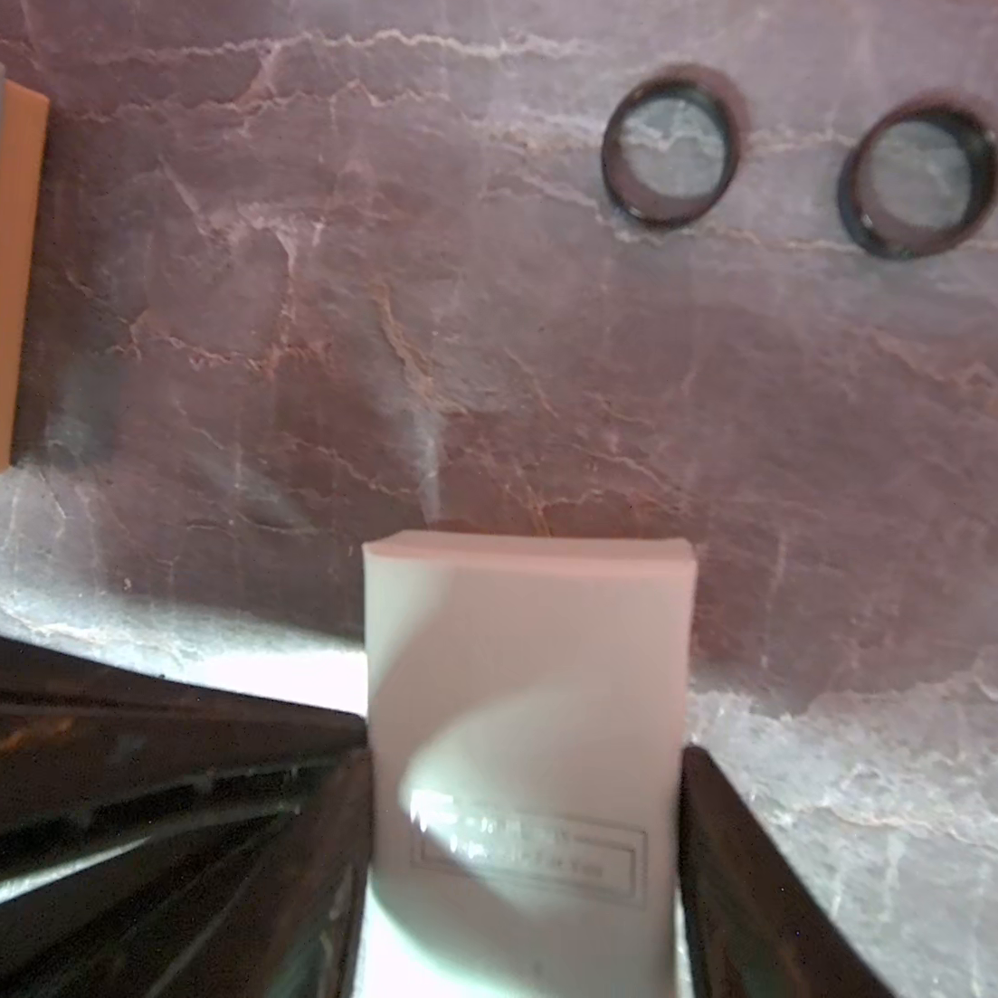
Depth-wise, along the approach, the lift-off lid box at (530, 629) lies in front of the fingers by 6 millimetres.
